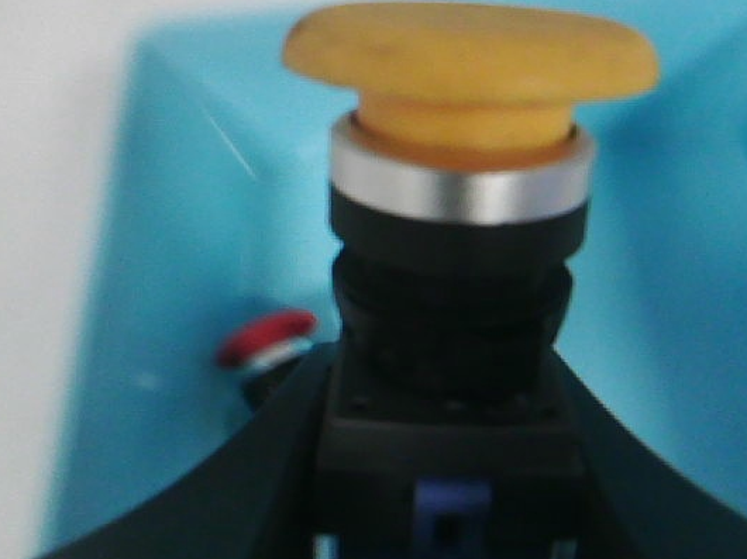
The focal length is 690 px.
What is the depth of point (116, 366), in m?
0.196
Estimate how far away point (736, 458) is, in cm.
25.3
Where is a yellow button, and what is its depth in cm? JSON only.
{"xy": [450, 76], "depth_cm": 7.6}
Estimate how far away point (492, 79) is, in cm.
7.5
